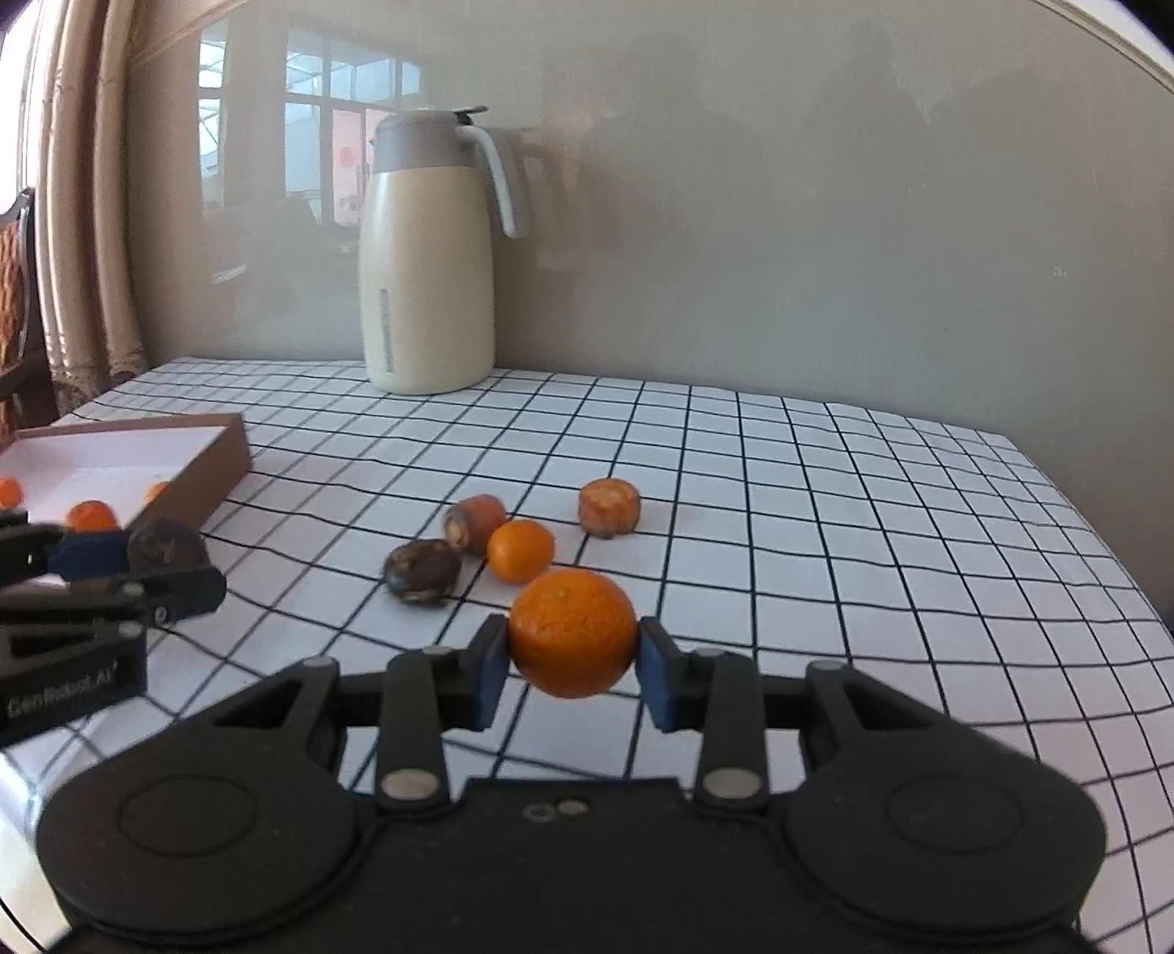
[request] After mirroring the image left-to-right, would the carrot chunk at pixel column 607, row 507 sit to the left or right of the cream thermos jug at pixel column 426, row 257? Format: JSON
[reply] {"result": "left"}
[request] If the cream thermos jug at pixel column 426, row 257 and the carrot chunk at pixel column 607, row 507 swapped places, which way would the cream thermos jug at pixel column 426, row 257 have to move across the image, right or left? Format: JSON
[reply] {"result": "right"}
